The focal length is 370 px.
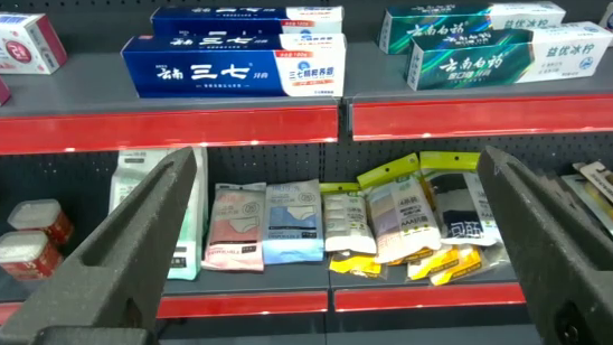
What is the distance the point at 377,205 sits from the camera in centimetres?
82.0

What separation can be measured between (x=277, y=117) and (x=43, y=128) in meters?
0.254

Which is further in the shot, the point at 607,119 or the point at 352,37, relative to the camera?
the point at 352,37

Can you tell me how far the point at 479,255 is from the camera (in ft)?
2.400

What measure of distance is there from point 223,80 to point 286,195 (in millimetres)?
437

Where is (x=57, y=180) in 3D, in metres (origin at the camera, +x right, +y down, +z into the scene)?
(-0.597, 0.020, 0.879)

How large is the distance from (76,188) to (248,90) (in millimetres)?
712

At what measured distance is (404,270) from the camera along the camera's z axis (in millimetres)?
764

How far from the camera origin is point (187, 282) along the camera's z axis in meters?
0.710

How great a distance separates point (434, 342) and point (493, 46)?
0.843 meters

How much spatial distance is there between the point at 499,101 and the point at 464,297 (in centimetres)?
52.4

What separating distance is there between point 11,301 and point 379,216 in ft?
2.427

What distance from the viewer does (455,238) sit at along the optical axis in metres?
0.722

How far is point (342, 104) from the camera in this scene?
0.412 metres

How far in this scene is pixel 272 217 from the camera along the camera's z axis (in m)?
0.779

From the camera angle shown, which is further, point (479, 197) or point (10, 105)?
point (479, 197)

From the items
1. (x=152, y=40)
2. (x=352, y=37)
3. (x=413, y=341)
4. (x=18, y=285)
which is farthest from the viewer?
(x=413, y=341)

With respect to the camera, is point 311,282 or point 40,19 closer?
point 40,19

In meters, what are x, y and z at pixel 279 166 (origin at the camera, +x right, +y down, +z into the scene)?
(-0.062, -0.014, 0.851)

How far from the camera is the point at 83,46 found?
51.4cm

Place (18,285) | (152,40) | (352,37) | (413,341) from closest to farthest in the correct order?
(152,40) < (352,37) < (18,285) < (413,341)

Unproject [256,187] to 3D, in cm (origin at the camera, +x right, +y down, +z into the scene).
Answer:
(-11.5, 3.6, 85.9)

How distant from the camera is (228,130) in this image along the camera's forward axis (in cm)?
40.2
